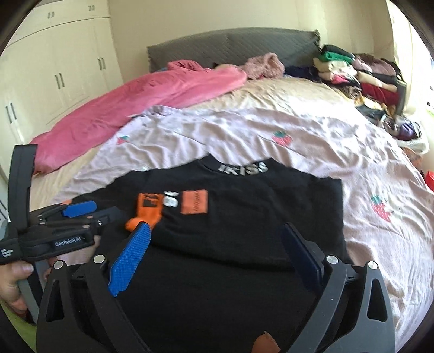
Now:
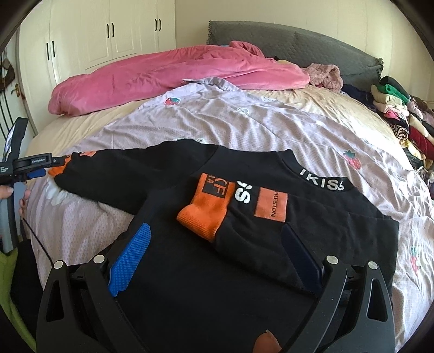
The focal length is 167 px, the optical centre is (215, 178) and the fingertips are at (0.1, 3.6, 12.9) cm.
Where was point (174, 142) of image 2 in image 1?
[123, 176]
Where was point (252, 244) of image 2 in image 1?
[177, 234]
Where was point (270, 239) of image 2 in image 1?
[192, 227]
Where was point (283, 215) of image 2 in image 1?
[204, 207]
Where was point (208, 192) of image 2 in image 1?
[146, 205]
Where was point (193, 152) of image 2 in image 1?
[136, 180]
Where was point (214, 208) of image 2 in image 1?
[151, 216]
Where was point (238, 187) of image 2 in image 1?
[165, 196]
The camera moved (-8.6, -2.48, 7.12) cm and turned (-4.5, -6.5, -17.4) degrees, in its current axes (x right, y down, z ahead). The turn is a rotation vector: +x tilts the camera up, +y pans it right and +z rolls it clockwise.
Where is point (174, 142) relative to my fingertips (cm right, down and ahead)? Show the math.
Same point in image 1: (123, 176)
Lens distortion: too large to triangulate
Estimated depth ≈ 27.7 cm
Right of the camera ≈ -7.0 cm
Down from the camera ≈ -6.2 cm
Offset = (right, down, depth) − fingertips = (-7.0, -6.2, 27.7) − (0.1, 3.6, 12.9) = (-7.1, -9.8, 14.8) cm
Is that point where the fingertips would close? no
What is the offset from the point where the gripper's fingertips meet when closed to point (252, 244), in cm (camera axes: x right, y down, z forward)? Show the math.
Same point in image 1: (177, 234)
Lens distortion: too large to triangulate
Estimated depth ≈ 16.3 cm
Right of the camera ≈ 3.8 cm
Down from the camera ≈ 7.0 cm
Offset = (right, down, depth) − fingertips = (3.8, 7.0, 16.3) − (0.1, 3.6, 12.9) = (3.7, 3.4, 3.4) cm
Is that point where the fingertips would close? no
